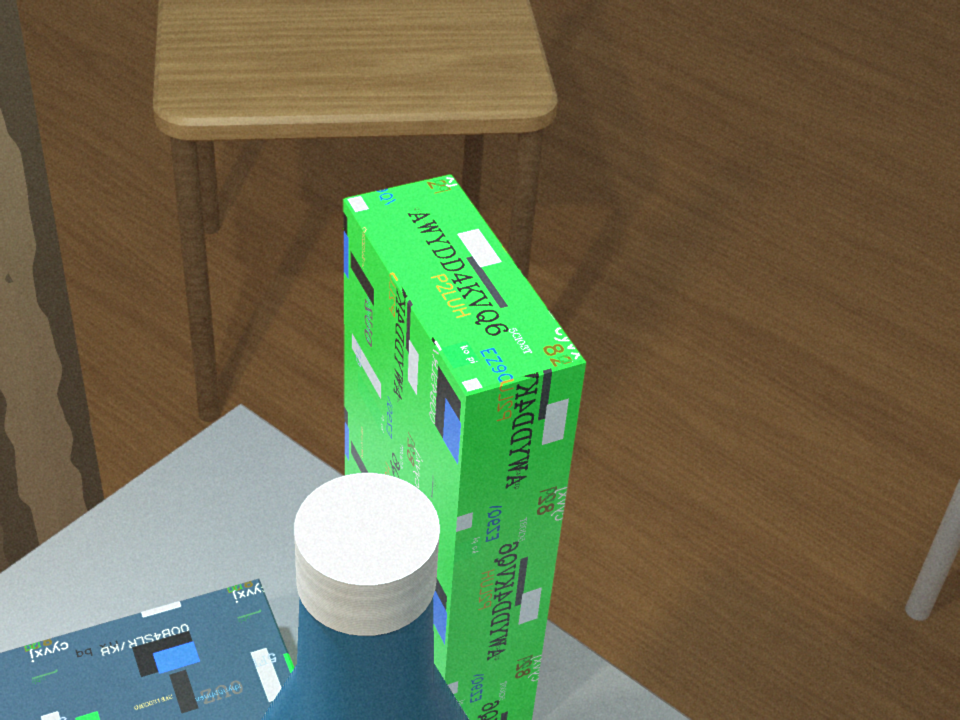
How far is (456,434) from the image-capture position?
41.3cm

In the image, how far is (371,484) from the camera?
0.312 meters

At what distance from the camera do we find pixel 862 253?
2.190 metres

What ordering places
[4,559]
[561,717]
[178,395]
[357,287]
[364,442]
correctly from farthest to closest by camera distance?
[178,395]
[4,559]
[561,717]
[364,442]
[357,287]

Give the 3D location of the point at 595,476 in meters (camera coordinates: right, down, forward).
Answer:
(0.144, 0.145, 1.832)

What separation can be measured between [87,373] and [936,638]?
1.101 m

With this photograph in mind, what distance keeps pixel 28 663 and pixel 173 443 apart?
134.0 cm

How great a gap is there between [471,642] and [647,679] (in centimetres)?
118.2

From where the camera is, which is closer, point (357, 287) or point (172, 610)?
point (357, 287)

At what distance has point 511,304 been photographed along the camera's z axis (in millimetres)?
424

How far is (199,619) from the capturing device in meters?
0.526

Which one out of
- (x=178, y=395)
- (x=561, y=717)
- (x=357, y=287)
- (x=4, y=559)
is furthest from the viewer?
(x=178, y=395)

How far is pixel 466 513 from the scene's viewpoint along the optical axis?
43.2cm

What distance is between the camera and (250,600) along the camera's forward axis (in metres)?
0.534

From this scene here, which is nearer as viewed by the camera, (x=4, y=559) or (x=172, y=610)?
(x=172, y=610)

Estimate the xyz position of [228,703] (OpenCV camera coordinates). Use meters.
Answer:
(-0.086, 0.118, 0.502)

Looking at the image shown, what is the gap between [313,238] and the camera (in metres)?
2.138

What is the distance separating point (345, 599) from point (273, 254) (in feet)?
6.039

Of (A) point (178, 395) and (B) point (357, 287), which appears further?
(A) point (178, 395)

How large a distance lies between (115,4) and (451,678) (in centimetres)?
229.6

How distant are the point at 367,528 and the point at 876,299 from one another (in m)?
1.910

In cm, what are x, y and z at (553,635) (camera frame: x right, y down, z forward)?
(2.8, 10.7, 56.8)

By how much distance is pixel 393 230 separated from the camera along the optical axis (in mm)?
445
